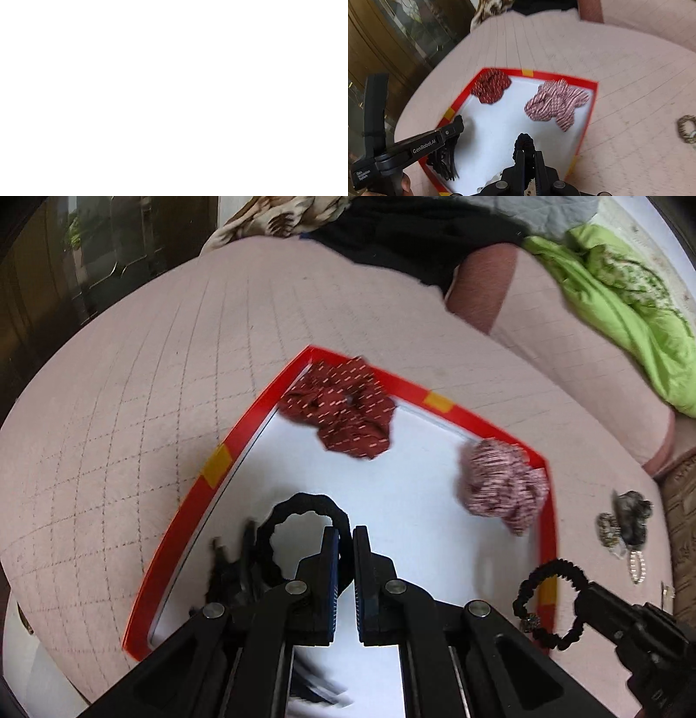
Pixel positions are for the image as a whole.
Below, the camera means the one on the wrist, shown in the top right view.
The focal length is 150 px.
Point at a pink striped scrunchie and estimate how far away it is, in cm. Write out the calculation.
Pixel: (556, 103)
Edges: (544, 121), (569, 84)
Size in the image = √((569 − 544)² + (121 − 84)²) = 45 px
Actual size ≈ 6.6 cm
Depth = focal length × actual size ÷ size in the image = 150 × 6.6 ÷ 45 = 22.0 cm
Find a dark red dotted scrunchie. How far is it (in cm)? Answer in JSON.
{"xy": [490, 88], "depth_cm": 28.0}
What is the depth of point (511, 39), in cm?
44.1
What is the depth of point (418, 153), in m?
0.107
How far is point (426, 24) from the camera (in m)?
0.687
